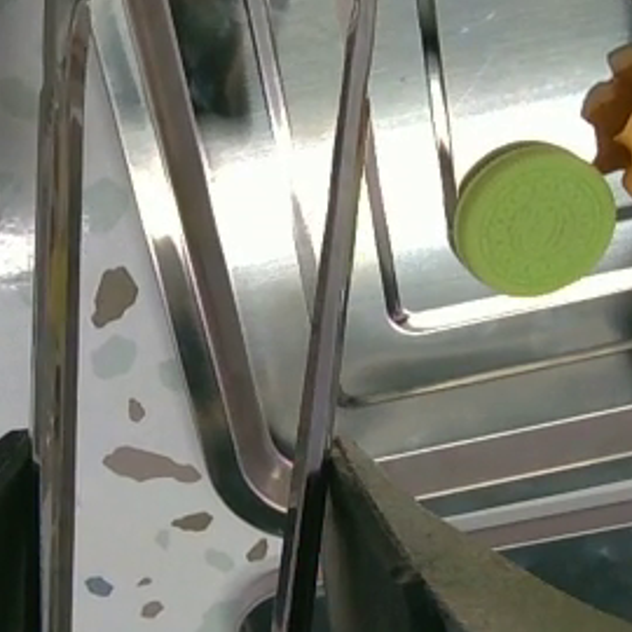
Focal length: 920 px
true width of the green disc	4.6 centimeters
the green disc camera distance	25.7 centimeters
